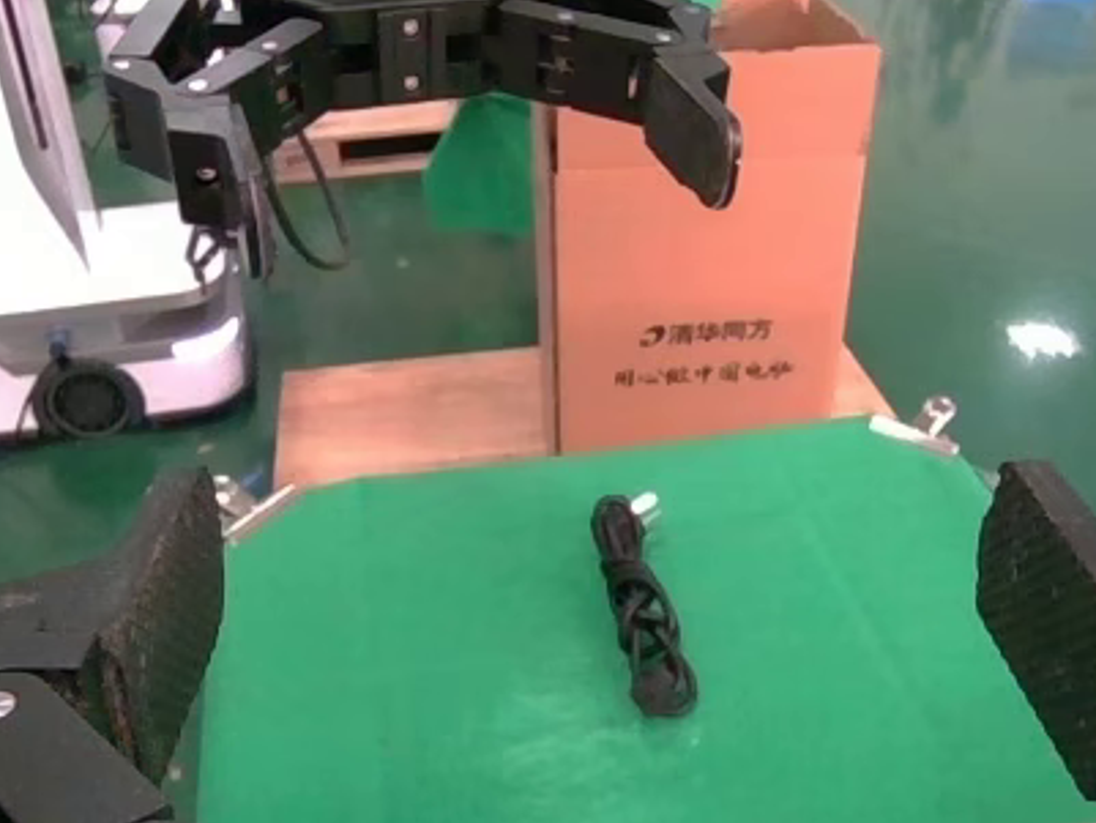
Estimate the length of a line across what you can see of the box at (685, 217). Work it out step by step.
Real size ≈ 44.3 cm
Endpoints: (541, 222), (858, 212)
Size in pixels = √((858 - 541)² + (222 - 212)²) = 317 px
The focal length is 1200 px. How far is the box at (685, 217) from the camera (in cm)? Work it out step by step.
Depth = focal length × real size / size in pixels = 1200 × 44.3 / 317 = 167.7 cm
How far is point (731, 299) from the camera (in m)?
1.72
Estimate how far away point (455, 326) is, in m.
2.78
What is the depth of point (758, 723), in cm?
74.3
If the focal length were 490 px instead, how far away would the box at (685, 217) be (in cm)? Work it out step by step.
Depth = focal length × real size / size in pixels = 490 × 44.3 / 317 = 68.5 cm
